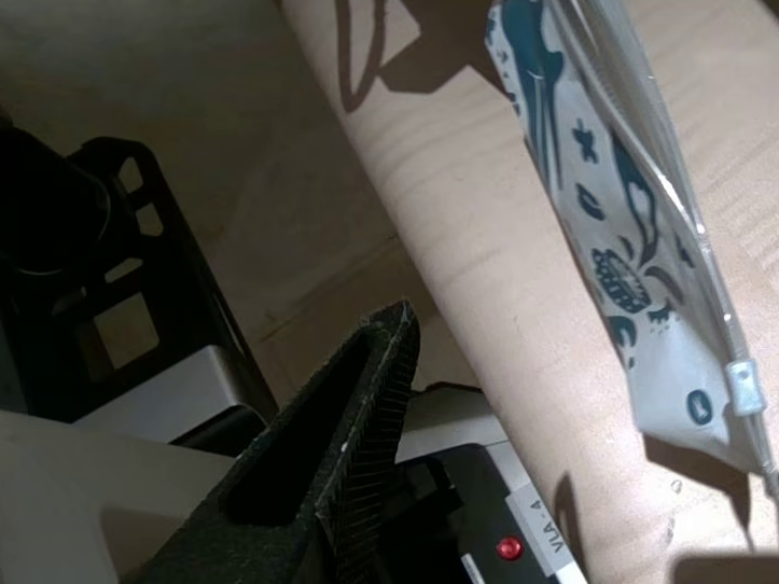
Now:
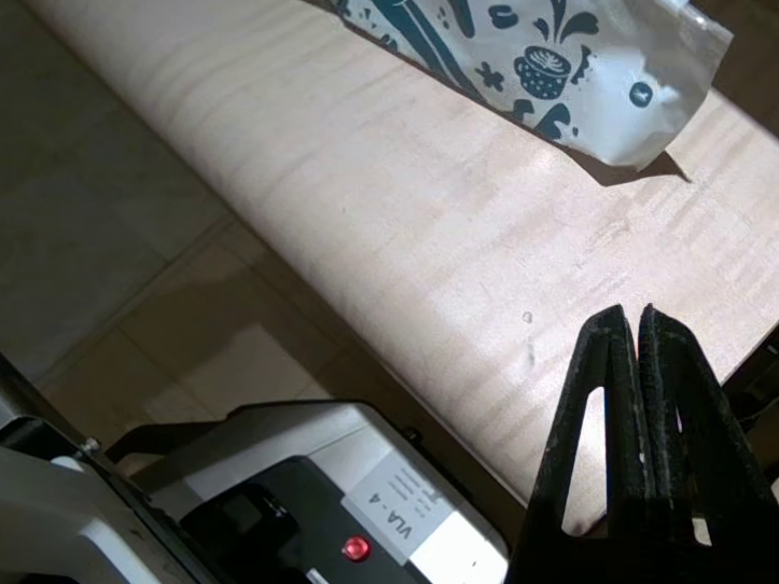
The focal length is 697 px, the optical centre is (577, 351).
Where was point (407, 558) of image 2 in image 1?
[553, 572]
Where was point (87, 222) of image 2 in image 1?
[357, 173]
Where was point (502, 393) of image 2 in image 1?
[630, 563]
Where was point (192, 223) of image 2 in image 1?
hidden
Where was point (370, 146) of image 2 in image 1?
[557, 250]
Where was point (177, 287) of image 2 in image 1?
hidden
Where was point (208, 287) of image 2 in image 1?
hidden
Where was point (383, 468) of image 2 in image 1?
hidden
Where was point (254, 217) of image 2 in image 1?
[436, 298]
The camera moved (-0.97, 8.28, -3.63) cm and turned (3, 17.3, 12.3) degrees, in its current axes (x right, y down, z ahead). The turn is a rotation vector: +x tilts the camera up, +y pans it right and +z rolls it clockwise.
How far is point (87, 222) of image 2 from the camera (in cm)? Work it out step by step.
In image 1: (357, 173)
Lens distortion: small
Corrected for the turn = (357, 173) rotated by (-3, -17.3, -12.3) degrees = (61, 268)
Parallax in y = 268 - 222 = 46 px
Pixels from centre = 268 - 351 = -83 px
Depth = (focal length × move down - pixels from centre × move ahead) / parallax = (697 × 8.28 - (-83) × (-3.63)) / 46 = (5771.16 - 301.29) / 46 = 5469.87 / 46 = 118.9 cm
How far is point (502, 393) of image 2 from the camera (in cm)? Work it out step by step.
In image 1: (630, 563)
Lens distortion: small
Corrected for the turn = (630, 563) rotated by (-3, -17.3, -12.3) degrees = (468, 613)
Parallax in y = 613 - 393 = 220 px
Pixels from centre = 613 - 351 = 262 px
Depth = (focal length × move down - pixels from centre × move ahead) / parallax = (697 × 8.28 - 262 × (-3.63)) / 220 = (5771.16 - (-951.06)) / 220 = 6722.22 / 220 = 30.6 cm
